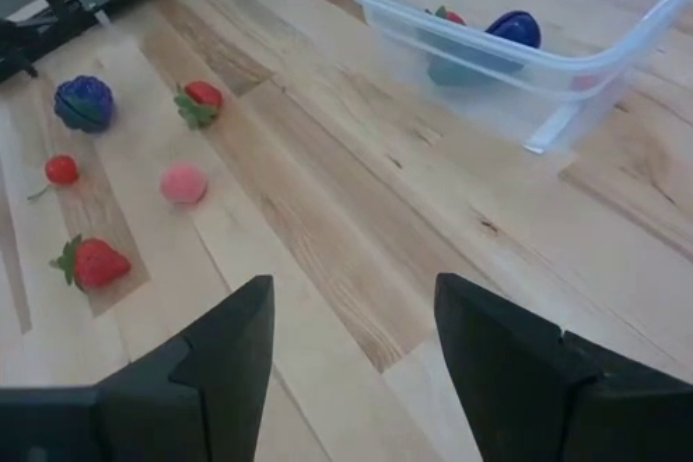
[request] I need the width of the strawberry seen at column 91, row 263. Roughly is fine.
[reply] Approximately 4 centimetres.
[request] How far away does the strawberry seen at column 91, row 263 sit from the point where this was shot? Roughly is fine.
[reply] It's 31 centimetres away.
